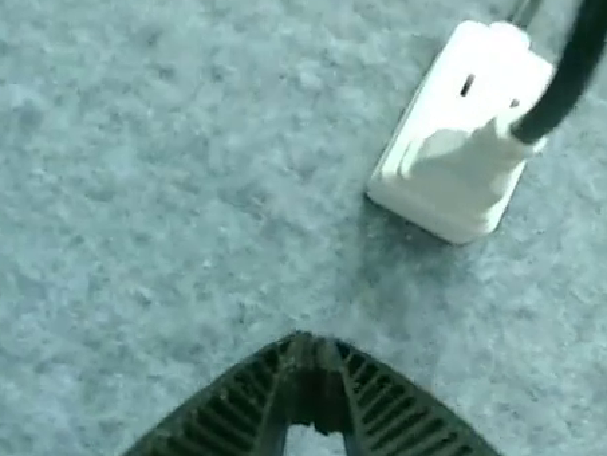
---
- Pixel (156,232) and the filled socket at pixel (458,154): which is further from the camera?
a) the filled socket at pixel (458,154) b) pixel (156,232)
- b
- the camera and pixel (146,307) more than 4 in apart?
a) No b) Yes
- b
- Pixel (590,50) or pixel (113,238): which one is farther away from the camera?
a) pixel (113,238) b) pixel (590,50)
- a
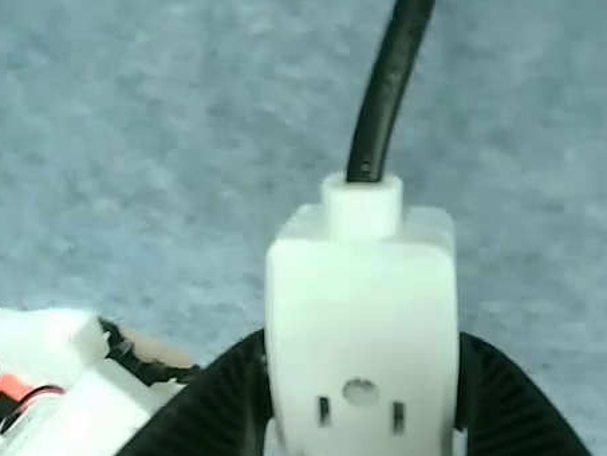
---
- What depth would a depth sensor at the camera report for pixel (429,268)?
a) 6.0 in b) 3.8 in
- b
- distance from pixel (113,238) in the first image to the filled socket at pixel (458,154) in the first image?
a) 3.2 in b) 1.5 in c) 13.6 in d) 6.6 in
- a
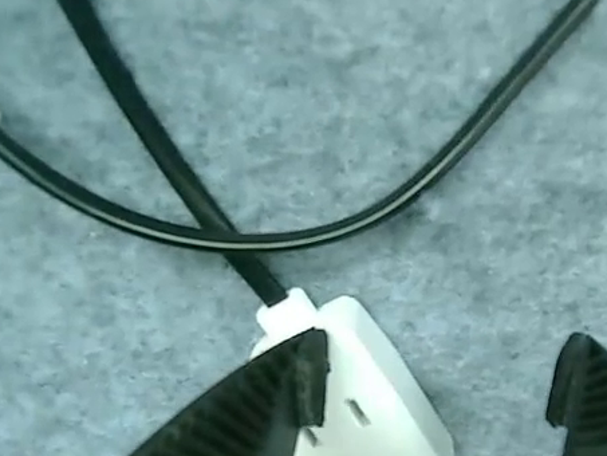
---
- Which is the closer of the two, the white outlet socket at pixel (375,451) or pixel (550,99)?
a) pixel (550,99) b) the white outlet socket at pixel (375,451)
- a
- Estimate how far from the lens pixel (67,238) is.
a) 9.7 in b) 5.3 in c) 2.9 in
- b
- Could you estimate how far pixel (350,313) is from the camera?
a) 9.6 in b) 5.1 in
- b
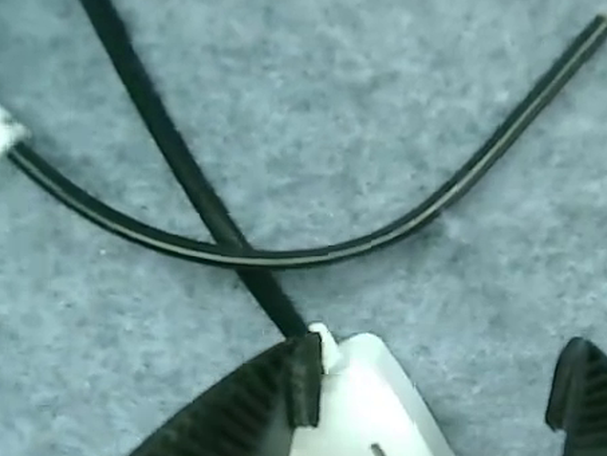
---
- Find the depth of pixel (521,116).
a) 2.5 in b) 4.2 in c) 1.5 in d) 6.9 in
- b
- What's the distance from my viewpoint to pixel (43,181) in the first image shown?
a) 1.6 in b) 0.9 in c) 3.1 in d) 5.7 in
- d
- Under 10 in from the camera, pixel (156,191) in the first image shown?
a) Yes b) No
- a
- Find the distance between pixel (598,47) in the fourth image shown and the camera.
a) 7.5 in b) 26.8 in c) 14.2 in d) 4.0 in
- d
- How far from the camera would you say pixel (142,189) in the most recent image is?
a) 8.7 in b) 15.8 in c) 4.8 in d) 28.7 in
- c
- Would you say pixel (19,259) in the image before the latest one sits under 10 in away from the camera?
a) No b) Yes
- b
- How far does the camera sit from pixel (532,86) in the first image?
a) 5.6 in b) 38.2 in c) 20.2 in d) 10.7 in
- a
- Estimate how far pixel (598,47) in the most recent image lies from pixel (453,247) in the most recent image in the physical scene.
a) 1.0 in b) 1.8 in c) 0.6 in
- b
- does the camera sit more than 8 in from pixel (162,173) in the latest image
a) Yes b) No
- b
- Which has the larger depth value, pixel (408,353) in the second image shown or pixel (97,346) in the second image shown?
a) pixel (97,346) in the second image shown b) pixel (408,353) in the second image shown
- a
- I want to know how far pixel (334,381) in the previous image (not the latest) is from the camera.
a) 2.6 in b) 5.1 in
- b
